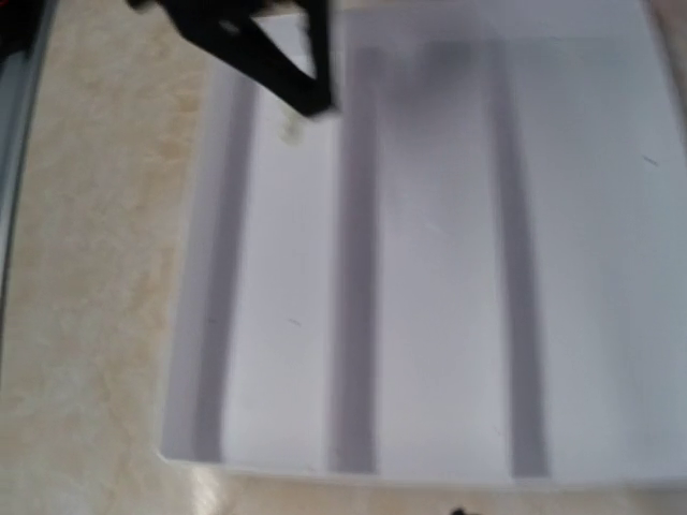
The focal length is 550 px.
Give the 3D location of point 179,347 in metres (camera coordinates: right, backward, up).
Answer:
(-0.090, -0.301, -0.050)

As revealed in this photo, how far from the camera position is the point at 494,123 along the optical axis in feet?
1.020

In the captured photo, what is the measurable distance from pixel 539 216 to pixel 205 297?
0.192 metres

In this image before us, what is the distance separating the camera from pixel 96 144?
0.368 meters

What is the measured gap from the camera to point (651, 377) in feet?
0.808

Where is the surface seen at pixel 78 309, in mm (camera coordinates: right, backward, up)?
(-162, -323, -32)

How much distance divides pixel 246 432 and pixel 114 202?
17.7 cm

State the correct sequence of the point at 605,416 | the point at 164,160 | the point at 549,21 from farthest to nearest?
the point at 164,160 → the point at 549,21 → the point at 605,416

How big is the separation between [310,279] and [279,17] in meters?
0.200

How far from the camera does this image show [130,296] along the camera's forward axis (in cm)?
31.9

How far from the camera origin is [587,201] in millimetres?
284

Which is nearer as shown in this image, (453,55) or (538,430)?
(538,430)

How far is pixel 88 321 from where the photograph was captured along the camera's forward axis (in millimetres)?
319

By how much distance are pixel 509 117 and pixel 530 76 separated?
0.114ft

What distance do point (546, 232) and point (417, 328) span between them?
0.087 meters

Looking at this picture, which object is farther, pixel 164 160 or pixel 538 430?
pixel 164 160

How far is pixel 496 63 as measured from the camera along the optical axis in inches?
12.83

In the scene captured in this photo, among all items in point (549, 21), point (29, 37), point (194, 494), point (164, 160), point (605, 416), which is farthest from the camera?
point (29, 37)

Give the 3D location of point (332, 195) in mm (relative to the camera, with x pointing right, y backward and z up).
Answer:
(-3, -314, 36)

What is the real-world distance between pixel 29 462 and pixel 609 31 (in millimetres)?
448

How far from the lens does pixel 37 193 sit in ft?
1.195

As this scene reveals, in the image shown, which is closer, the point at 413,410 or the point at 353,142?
the point at 413,410

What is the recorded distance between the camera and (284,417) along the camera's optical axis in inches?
10.79
